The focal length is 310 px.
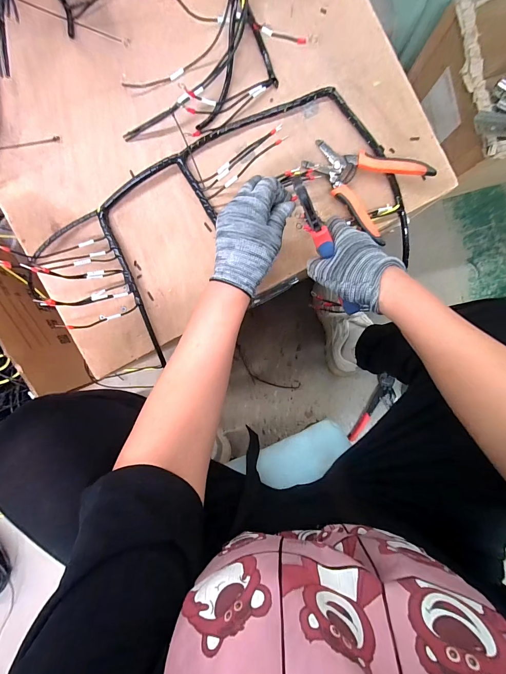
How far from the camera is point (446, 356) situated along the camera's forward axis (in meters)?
0.280

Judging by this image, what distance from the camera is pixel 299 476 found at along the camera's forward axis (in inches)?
19.31

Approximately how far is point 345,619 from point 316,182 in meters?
0.460

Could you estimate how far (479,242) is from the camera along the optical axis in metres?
0.722

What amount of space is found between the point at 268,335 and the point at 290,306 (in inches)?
3.47

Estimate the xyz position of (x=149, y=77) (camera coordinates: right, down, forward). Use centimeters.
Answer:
(-14.9, -37.2, 43.9)

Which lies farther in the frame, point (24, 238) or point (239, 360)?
point (239, 360)

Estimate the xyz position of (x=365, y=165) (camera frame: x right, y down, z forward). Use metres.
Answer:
(0.153, -0.234, 0.419)

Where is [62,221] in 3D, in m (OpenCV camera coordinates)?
(-0.286, -0.174, 0.460)

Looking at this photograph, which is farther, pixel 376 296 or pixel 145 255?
pixel 145 255

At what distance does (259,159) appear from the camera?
436mm

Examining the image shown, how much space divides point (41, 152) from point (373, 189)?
488mm

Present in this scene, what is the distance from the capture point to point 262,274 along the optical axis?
1.141 ft

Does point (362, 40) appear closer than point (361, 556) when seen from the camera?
No

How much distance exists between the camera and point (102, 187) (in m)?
0.451

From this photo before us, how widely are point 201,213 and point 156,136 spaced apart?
0.128 metres

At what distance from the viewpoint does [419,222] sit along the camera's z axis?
73.1 cm

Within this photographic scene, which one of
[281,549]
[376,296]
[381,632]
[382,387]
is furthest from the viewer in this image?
[382,387]

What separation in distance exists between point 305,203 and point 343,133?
0.170m

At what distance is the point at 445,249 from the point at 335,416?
0.484 metres

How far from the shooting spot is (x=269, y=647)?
163mm

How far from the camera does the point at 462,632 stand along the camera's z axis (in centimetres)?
15.9

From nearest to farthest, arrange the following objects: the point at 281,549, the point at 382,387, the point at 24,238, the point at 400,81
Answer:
1. the point at 281,549
2. the point at 400,81
3. the point at 24,238
4. the point at 382,387
